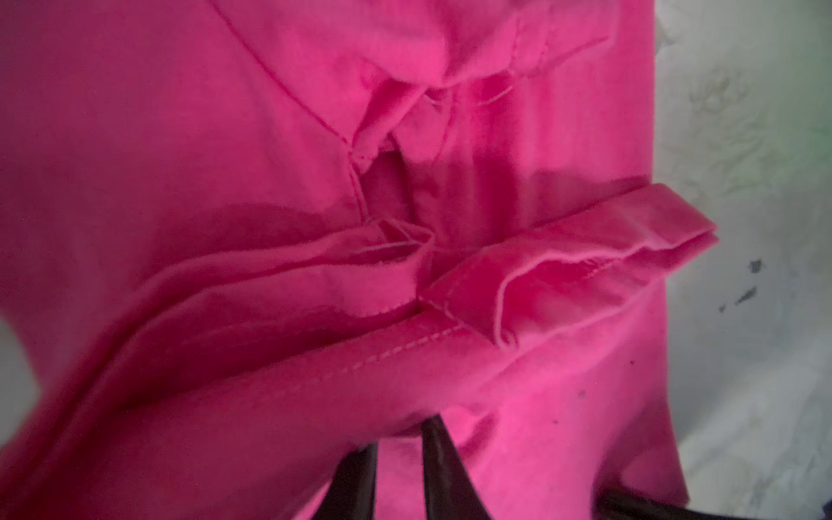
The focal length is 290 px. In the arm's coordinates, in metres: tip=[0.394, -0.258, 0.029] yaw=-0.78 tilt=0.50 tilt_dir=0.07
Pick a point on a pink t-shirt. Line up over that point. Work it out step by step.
Pink t-shirt: at (339, 226)
Where the gripper would land: (398, 419)
Error right in the image ≈ -0.019 m
Error up in the image ≈ 0.059 m
Image right, in the arm's axes = (cos(yaw), sin(yaw)) = (cos(-0.78), sin(-0.78)) = (0.711, -0.703)
Image up, in the arm's axes = (-sin(yaw), cos(yaw)) = (0.703, 0.711)
Move = error right * image right + error up * image up = -0.019 * (0.711, -0.703) + 0.059 * (0.703, 0.711) = (0.028, 0.055) m
Goal = tip + move = (0.394, -0.258) + (0.028, 0.055) = (0.422, -0.203) m
Distance to move = sqrt(0.028^2 + 0.055^2) = 0.062 m
Lined up before the move (within 0.02 m)? 0.062 >= 0.02, so no
